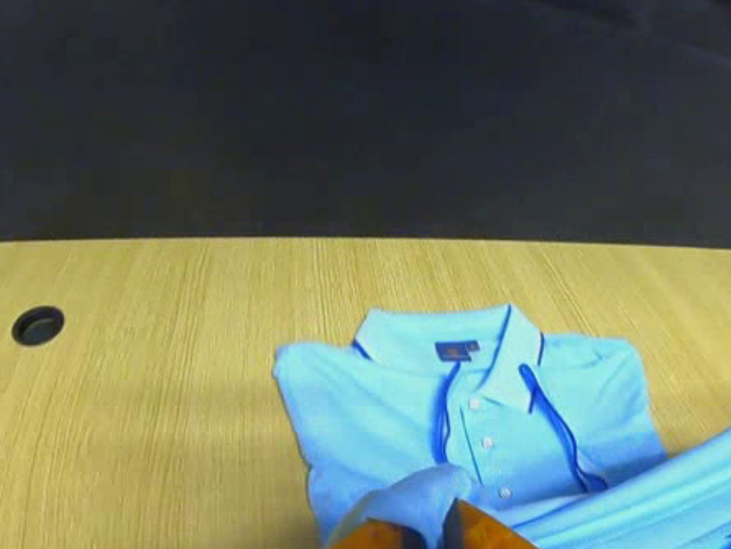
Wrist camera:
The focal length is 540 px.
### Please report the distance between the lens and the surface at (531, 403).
roughly 40.4 centimetres

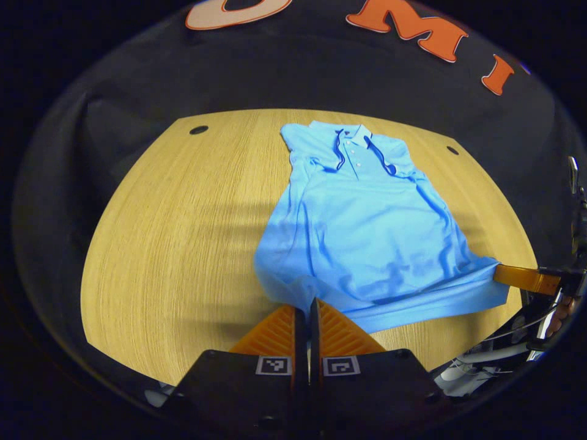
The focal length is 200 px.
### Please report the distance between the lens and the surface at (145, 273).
roughly 20.7 centimetres

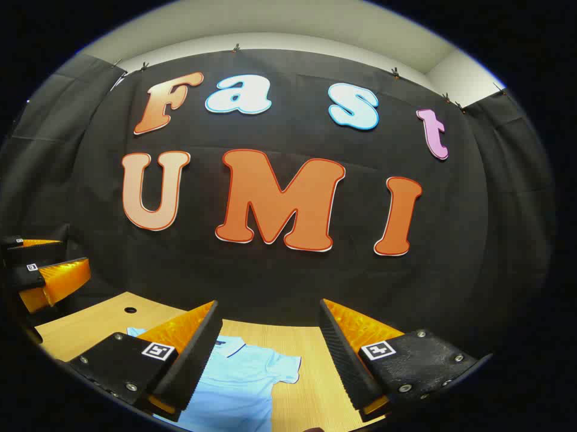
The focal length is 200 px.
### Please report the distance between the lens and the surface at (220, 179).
roughly 53.8 centimetres

